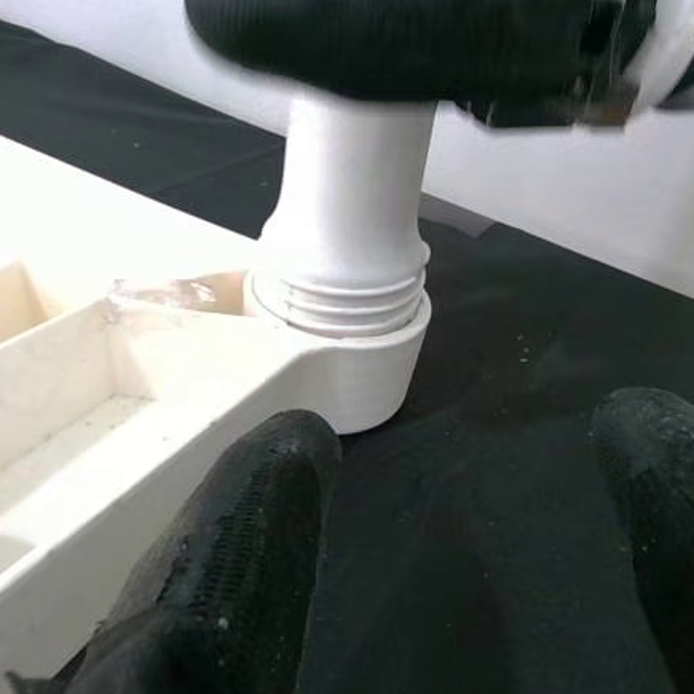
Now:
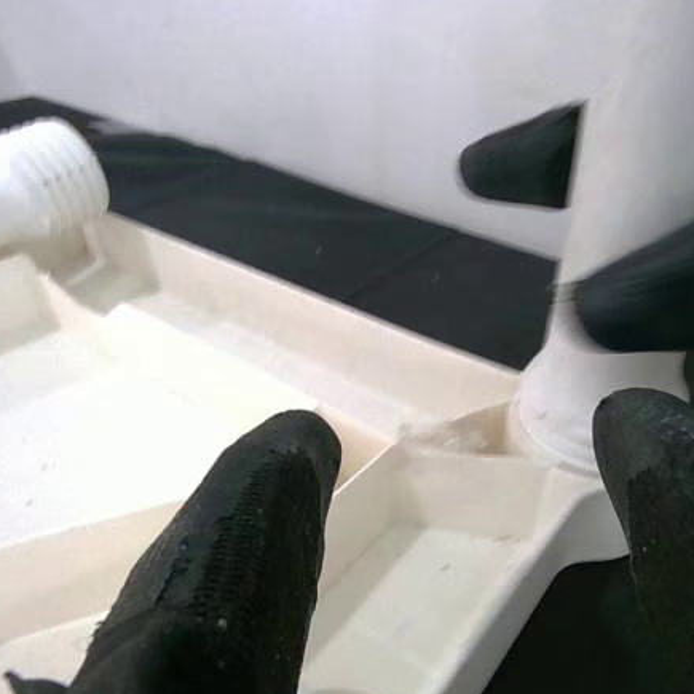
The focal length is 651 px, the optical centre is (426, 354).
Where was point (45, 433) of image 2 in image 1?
out of view
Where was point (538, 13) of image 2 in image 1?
out of view
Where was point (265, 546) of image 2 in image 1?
on the gripper
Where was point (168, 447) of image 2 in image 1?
out of view
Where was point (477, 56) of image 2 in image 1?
out of view
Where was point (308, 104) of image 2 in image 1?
out of view
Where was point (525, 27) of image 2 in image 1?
out of view
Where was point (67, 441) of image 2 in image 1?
out of view
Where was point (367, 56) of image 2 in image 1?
out of view
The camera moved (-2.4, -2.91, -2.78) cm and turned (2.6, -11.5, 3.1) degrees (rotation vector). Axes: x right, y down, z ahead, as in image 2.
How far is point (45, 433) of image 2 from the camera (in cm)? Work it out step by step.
Same point in image 1: out of view, so can't triangulate
Estimated depth ≈ 27.3 cm
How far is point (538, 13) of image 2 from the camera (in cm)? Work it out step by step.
Same point in image 1: out of view, so can't triangulate
Estimated depth ≈ 41.5 cm
